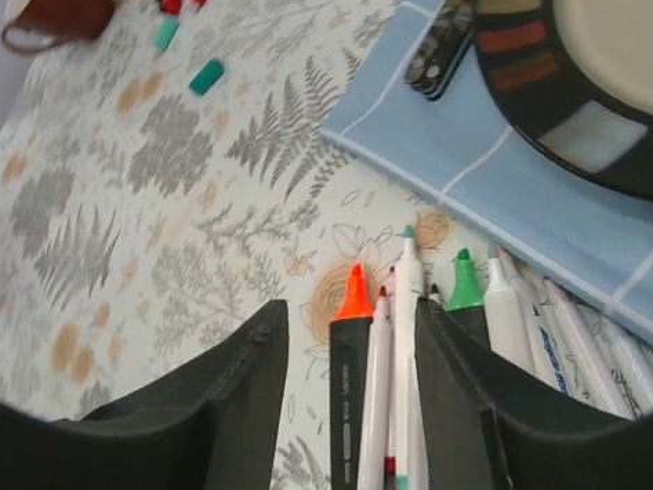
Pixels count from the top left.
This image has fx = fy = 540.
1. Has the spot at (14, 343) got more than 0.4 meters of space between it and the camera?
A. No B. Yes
B
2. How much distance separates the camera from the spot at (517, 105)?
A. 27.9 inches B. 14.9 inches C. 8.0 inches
C
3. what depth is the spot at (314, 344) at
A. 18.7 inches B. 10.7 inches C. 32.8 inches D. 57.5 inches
B
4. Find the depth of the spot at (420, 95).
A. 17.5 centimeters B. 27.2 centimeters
B
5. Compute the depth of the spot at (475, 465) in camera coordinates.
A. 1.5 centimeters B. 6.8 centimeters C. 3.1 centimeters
B
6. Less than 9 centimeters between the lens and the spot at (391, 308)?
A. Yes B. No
B
